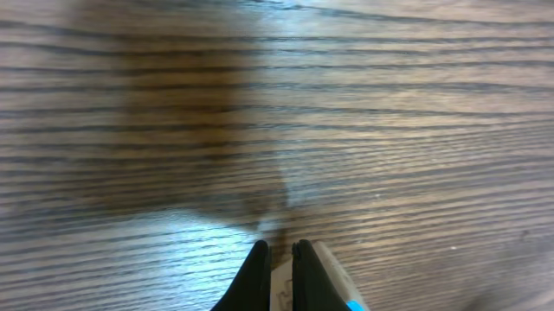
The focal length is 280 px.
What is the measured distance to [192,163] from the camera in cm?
9.0

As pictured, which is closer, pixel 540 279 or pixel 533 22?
pixel 533 22

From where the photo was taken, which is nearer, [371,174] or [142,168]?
[142,168]

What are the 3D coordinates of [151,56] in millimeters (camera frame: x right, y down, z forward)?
(-35, -28, 77)

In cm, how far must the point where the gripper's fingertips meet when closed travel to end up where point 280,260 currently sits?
1.9

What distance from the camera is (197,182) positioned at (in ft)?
0.305

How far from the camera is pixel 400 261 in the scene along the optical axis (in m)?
0.129

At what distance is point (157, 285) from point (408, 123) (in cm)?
11.1

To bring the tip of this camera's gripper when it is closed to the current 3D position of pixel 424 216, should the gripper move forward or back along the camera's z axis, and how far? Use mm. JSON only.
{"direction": "forward", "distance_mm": 27}

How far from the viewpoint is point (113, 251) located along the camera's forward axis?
3.75 inches

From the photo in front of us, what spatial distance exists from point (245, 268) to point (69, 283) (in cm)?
6.9

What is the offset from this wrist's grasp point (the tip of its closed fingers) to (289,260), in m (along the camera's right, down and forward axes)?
(0.005, 0.008, 0.016)

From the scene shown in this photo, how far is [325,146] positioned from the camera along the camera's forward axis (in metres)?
0.098

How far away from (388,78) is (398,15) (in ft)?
0.064

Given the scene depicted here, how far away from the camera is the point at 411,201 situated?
11.7 centimetres

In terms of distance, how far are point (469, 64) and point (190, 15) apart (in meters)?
0.096

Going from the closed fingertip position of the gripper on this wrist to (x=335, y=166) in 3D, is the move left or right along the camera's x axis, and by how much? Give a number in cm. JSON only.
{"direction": "right", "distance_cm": 2.2}

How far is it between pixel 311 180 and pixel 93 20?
80mm

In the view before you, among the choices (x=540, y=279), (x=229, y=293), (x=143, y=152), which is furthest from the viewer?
(x=540, y=279)

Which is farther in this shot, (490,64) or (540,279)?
(540,279)

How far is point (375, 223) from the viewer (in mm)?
117

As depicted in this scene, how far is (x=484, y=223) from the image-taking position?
0.435 ft

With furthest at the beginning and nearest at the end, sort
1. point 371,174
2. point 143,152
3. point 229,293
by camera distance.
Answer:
point 371,174, point 143,152, point 229,293

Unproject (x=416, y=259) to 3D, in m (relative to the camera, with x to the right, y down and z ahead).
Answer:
(0.065, 0.048, 0.131)

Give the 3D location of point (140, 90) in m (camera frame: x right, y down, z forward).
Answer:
(-0.039, -0.019, 0.079)

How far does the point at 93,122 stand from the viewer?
79mm

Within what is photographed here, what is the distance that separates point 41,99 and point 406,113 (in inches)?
4.45
